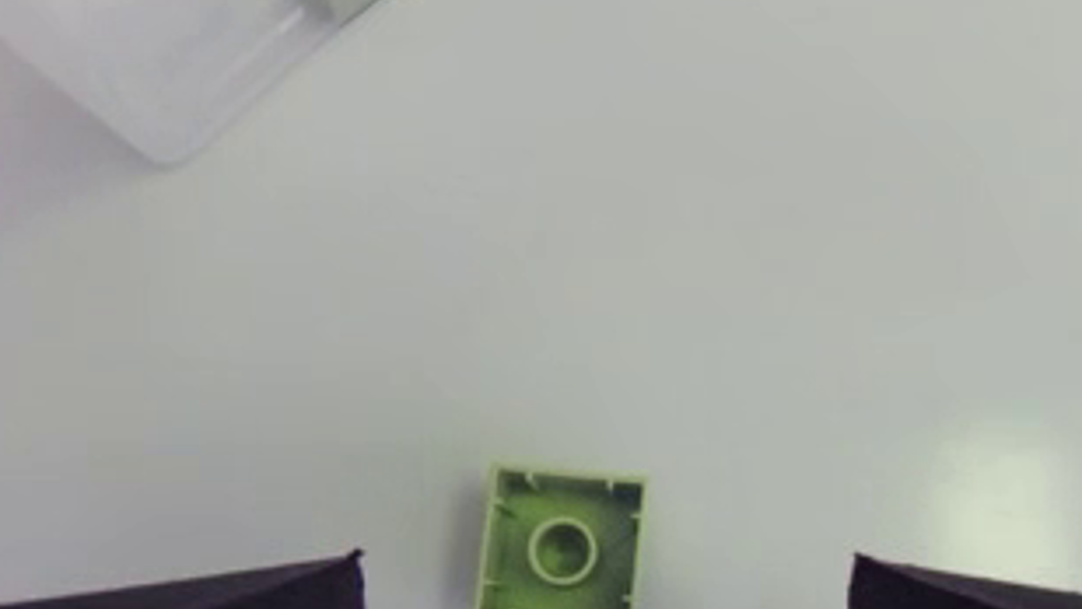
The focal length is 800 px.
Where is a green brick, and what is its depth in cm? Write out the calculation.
Pixel: (558, 565)
Edges: (485, 543), (635, 558)
Apparent span = sqrt((635 - 485)**2 + (558 - 543)**2) = 151 px
Real span ~ 3.0 cm
Distance from the camera = focal length * real span / apparent span = 800 * 3.0 / 151 = 15.9 cm
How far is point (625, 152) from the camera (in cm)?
20.3
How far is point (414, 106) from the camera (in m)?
0.21
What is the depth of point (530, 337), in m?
0.19
